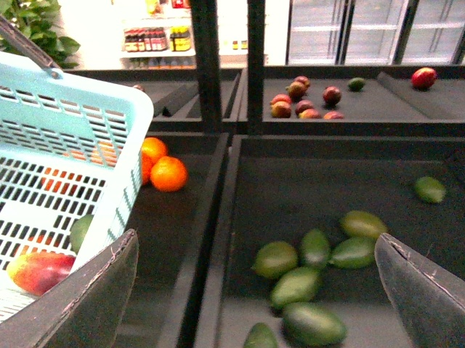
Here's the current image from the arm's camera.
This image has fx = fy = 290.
Q1. tcp to the basket handle seen at column 34, row 52 along the approach axis, how far
A1. 25.8 cm

Q2. Should the jaws be shifted right to match up with the basket handle seen at column 34, row 52? (yes/no)
A2. no

Q3. Please report the up or down distance, in the wrist camera image, between the gripper's pointing line and the basket handle seen at column 34, row 52.
A3. 3.2 cm up

